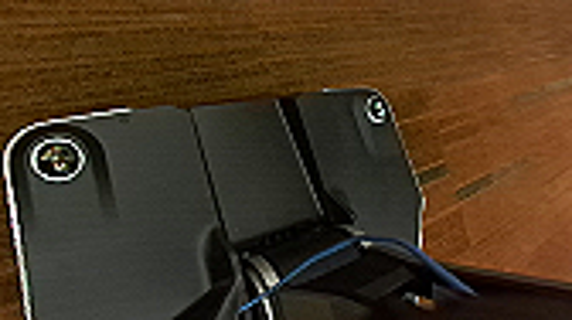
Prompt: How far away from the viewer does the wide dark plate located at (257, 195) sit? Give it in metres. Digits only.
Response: 0.516

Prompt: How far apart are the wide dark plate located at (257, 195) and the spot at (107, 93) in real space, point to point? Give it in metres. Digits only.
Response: 0.399

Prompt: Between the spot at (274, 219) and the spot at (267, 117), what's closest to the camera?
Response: spot at (274, 219)

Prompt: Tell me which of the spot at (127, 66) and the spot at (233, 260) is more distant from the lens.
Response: spot at (127, 66)

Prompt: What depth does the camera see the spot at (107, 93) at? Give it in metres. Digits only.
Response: 0.642

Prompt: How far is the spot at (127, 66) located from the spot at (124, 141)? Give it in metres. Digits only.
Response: 0.348

